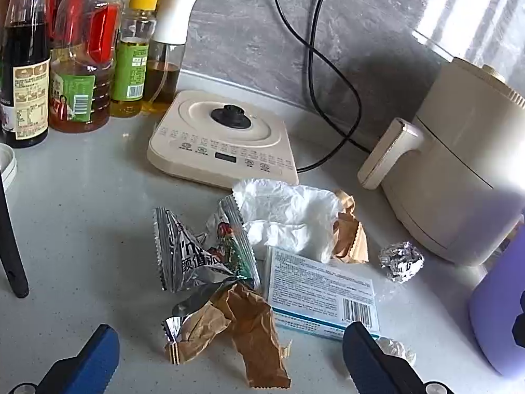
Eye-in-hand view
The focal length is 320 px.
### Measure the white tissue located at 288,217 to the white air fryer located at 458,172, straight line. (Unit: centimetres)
24.8

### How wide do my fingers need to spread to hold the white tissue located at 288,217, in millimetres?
78

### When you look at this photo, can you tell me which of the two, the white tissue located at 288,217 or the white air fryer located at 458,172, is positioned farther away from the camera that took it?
white air fryer

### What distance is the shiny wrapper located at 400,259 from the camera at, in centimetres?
30.4

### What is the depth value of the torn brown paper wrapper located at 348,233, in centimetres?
25.2

